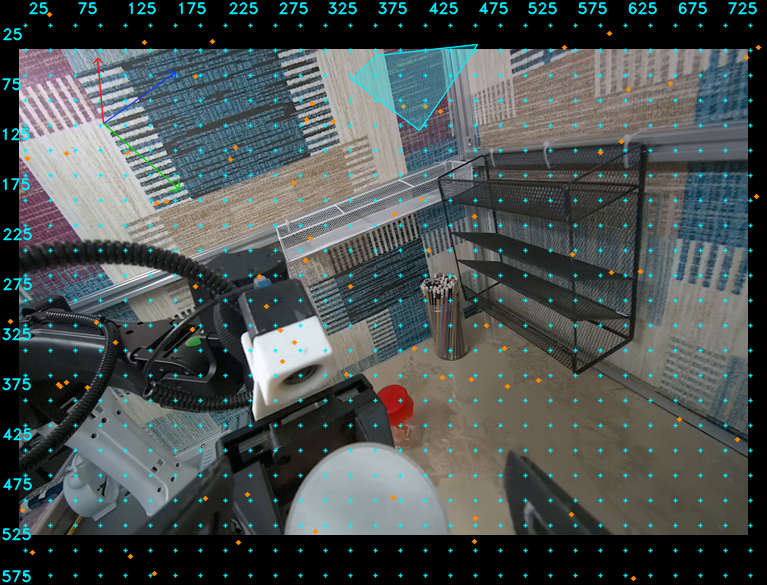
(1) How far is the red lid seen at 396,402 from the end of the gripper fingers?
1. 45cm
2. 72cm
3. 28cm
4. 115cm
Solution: 1
